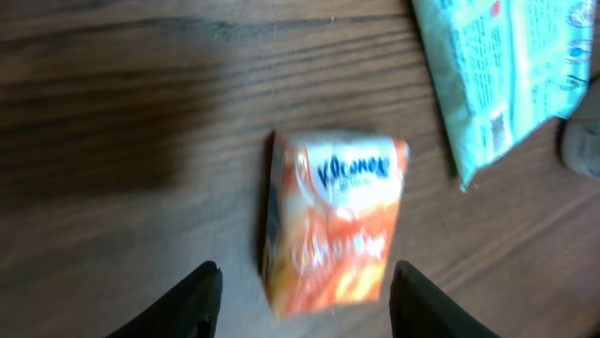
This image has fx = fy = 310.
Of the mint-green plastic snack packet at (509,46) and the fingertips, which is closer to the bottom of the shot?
The fingertips.

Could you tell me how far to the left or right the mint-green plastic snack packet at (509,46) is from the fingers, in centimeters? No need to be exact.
Right by 9 cm.

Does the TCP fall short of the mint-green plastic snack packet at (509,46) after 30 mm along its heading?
Yes.

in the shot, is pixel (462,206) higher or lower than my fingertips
Higher.

